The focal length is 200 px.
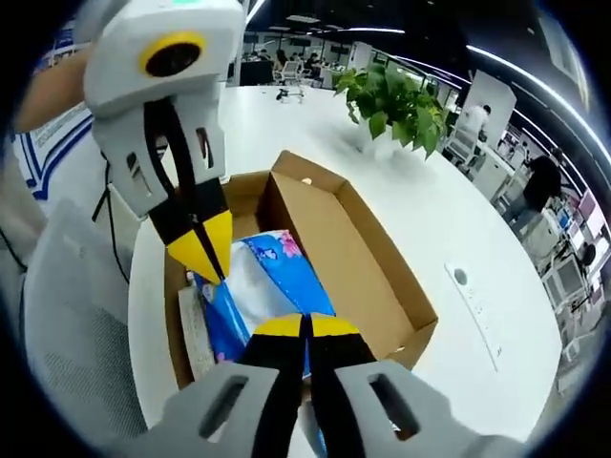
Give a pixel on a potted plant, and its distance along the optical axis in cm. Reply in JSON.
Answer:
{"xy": [393, 95], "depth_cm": 40.7}

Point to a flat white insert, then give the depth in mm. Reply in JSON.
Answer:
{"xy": [196, 334], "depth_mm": 153}

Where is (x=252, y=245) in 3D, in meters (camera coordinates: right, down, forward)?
(-0.042, 0.016, 0.154)

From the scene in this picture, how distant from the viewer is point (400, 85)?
37.8cm

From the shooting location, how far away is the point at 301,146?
1.847 feet

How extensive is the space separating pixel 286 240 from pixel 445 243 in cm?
40.2

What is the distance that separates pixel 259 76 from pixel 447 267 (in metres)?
2.92

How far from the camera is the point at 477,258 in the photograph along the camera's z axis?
371 millimetres

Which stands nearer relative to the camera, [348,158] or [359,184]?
[359,184]

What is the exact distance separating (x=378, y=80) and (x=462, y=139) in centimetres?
295.4

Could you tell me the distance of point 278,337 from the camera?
3.17 inches

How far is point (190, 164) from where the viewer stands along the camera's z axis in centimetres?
10.1

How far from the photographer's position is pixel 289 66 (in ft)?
12.41

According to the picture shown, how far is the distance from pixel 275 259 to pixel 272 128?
2.020 feet

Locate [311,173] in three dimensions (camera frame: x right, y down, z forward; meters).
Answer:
(0.009, -0.091, 0.341)

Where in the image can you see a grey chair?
(67, 315)

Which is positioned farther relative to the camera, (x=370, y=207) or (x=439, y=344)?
(x=370, y=207)

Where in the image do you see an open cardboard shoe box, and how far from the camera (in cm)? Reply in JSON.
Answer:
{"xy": [358, 262], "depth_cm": 26.9}

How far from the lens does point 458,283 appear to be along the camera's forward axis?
31.3 centimetres

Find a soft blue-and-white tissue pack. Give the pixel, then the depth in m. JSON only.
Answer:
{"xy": [277, 281], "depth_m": 0.137}

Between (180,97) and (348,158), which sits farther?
(348,158)

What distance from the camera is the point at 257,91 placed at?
110.4 centimetres
